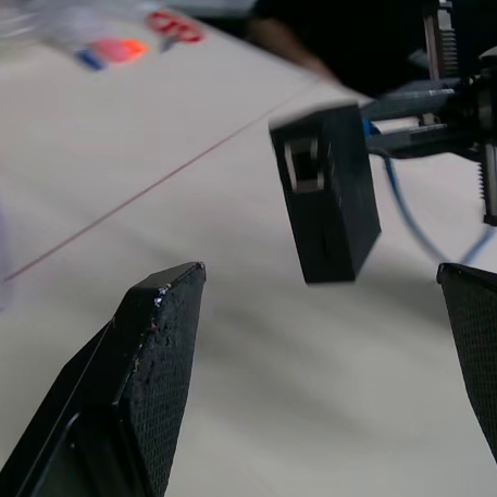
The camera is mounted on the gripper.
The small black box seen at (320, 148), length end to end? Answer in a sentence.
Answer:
A ruler laid along the small black box seen at (320, 148) would read about 0.057m.
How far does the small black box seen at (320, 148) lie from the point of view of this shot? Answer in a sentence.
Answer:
The camera sees the small black box seen at (320, 148) at a depth of 0.135m.
